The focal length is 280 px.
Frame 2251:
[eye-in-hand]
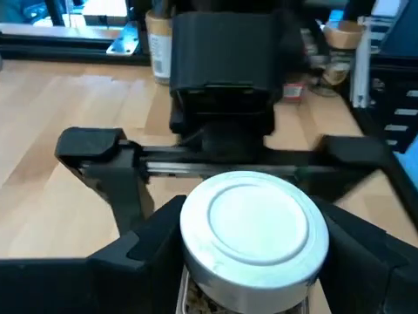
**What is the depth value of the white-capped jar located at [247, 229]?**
82 millimetres

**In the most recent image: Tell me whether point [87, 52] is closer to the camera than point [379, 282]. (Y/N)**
N

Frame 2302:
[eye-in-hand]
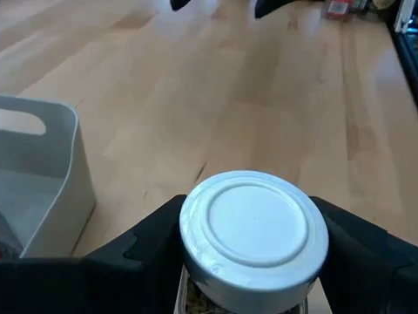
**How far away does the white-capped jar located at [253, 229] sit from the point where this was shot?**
82 millimetres

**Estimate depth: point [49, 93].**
338 millimetres

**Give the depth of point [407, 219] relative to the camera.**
243 millimetres

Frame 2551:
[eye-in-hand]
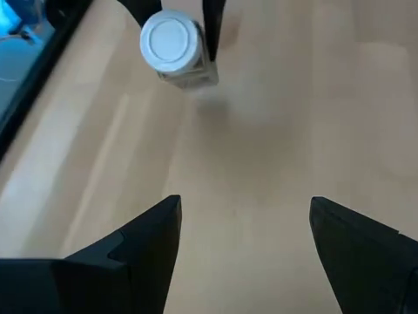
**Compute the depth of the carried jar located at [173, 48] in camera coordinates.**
206 millimetres

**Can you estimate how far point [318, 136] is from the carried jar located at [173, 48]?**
158 millimetres

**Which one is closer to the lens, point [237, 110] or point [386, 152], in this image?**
point [386, 152]

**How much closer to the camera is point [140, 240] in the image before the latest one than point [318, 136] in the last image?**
202 millimetres

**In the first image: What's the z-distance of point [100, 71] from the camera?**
527 millimetres

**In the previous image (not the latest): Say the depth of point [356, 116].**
339 millimetres

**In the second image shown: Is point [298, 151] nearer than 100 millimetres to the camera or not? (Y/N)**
N

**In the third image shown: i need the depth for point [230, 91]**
328 millimetres

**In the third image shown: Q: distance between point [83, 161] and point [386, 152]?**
320 millimetres

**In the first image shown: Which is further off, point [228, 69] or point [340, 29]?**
point [340, 29]

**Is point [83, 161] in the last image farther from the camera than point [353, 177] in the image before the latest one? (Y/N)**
Y

